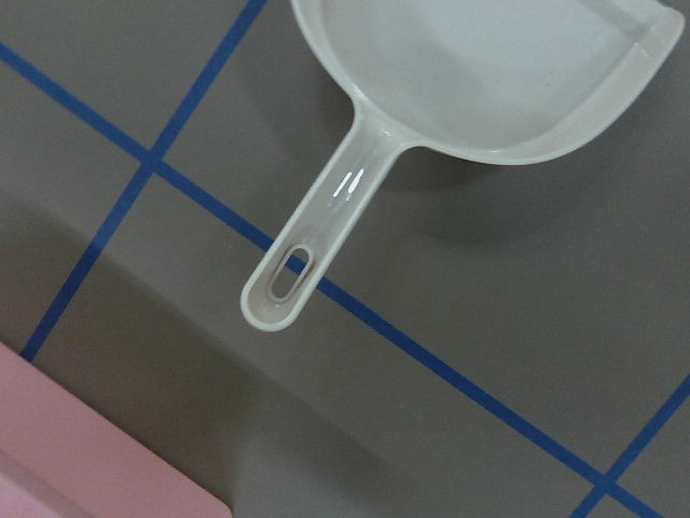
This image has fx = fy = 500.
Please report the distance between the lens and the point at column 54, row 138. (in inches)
12.3

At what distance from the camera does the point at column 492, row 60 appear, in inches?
11.8

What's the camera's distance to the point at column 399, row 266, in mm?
317

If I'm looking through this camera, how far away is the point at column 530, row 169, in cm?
30.9

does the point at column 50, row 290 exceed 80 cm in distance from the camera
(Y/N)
N

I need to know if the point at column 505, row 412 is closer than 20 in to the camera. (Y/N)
Y

